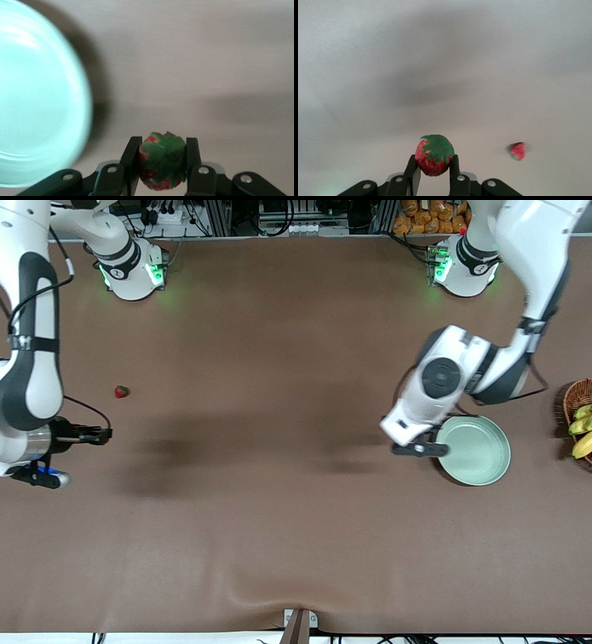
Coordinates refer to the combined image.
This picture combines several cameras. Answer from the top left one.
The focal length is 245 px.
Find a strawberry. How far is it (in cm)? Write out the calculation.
Position in the image: (162, 159)
Opposite edges: (162, 134), (162, 190)
Size in pixels = 190 − 134 = 56 px
True size ≈ 3.0 cm
Distance = focal length × true size ÷ size in pixels = 245 × 3.0 ÷ 56 = 13.1 cm
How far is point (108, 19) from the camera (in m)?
0.238
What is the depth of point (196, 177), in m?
0.112
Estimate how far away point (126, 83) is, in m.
0.250
